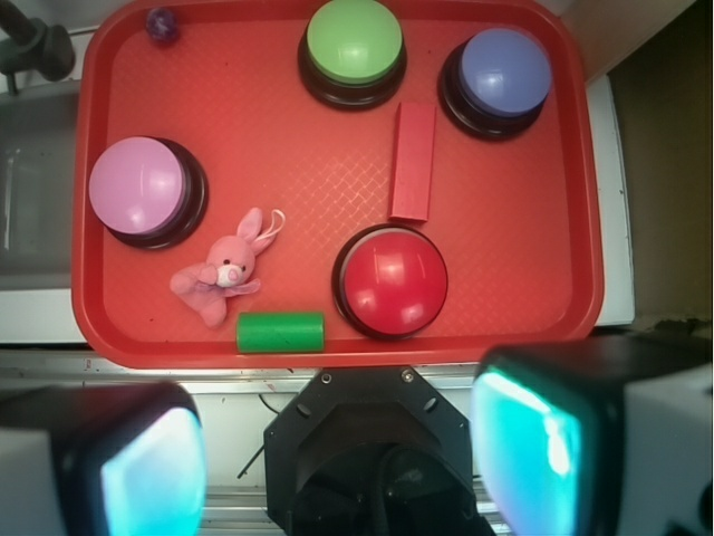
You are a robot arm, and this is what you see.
### From where this photo was taken, how far away is the point at (x=578, y=231)?
0.284 m.

### Find a pink button. Give the pixel, then the depth in m.
(x=138, y=188), 0.252 m

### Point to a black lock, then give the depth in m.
Black lock not found.

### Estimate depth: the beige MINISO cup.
Beige MINISO cup not visible.

### Checking: how far is the tray at (x=290, y=145) from my camera right now?
0.289 m.

